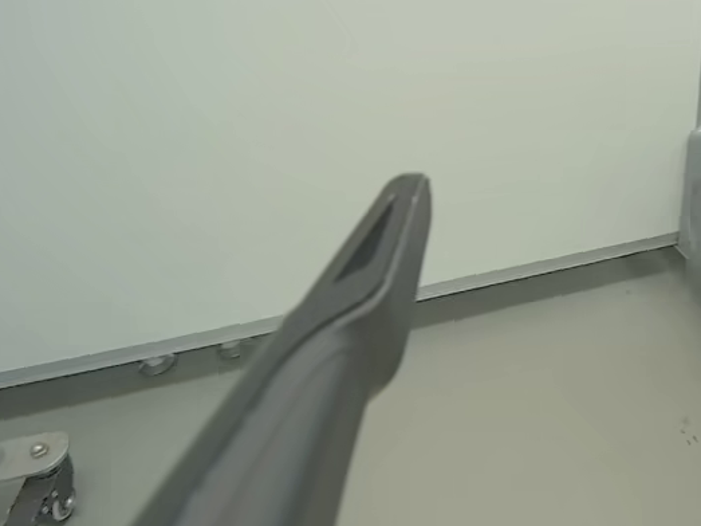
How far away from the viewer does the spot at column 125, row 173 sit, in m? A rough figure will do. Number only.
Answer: 0.70
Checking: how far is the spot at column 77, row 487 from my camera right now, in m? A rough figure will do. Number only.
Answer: 0.78
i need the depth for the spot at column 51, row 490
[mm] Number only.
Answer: 715
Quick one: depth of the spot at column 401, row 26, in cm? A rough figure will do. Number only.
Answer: 63
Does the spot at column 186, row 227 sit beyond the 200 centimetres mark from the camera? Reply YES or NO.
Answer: NO.
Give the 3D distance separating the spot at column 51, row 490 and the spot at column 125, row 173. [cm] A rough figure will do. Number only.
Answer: 30
